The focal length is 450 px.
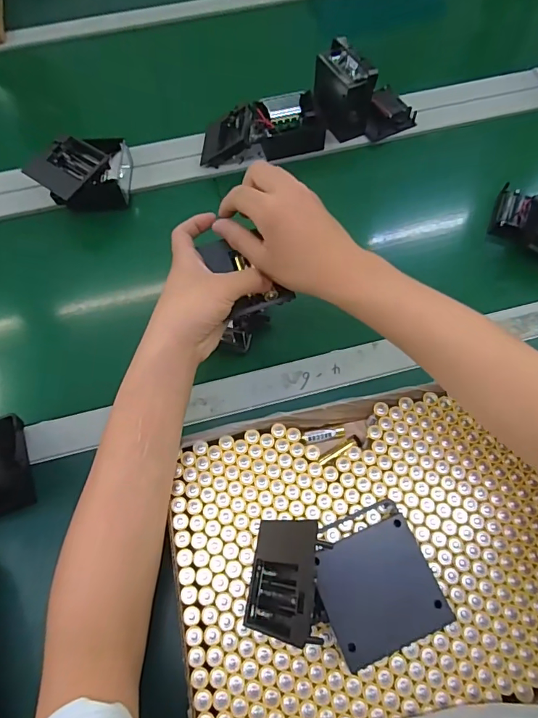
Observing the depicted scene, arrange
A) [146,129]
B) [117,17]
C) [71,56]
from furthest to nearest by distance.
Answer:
[146,129], [71,56], [117,17]

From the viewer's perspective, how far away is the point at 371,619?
1.045 ft

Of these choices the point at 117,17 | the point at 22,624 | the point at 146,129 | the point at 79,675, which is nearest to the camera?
the point at 79,675

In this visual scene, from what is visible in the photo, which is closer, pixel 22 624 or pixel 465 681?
pixel 465 681

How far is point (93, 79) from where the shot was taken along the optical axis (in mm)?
1066

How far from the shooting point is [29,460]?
46.3 centimetres

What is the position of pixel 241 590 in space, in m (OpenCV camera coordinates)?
(-0.023, 0.188, 0.364)

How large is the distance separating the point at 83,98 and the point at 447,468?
3.795 feet

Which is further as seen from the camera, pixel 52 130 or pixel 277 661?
pixel 52 130

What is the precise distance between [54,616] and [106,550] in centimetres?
5.9

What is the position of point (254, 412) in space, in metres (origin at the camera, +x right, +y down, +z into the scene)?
(-0.015, 0.057, 0.479)

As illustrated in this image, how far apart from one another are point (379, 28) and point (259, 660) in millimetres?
1202

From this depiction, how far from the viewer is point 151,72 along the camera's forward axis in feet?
3.70

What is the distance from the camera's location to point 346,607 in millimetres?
322

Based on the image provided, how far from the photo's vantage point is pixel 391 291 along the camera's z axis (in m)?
0.37

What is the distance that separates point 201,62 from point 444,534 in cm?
125.8

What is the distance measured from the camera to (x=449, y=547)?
0.37 meters

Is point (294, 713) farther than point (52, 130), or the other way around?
point (52, 130)

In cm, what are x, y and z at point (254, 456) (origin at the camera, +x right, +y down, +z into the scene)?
(-1.4, 8.9, 40.7)

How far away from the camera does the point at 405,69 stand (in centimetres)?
108.3

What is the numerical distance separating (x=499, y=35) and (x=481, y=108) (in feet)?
1.93

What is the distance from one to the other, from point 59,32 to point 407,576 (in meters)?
1.00

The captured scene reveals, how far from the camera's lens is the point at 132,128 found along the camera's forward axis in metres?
1.17
